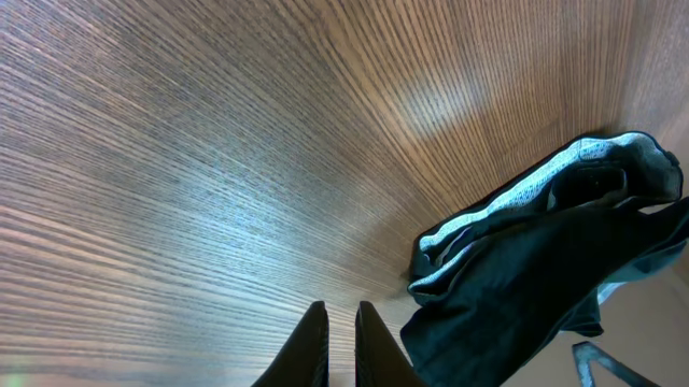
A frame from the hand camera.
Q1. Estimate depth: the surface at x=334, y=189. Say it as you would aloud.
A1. Nineteen centimetres.

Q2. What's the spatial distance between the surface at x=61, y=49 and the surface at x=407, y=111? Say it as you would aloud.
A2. Thirteen centimetres.

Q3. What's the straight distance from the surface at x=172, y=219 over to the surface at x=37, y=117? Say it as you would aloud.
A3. Seven centimetres.

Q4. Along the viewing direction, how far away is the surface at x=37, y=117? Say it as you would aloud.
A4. Eleven centimetres.

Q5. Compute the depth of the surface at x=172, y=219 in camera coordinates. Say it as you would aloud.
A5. Sixteen centimetres.

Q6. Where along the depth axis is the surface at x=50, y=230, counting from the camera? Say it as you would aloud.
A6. Fourteen centimetres.

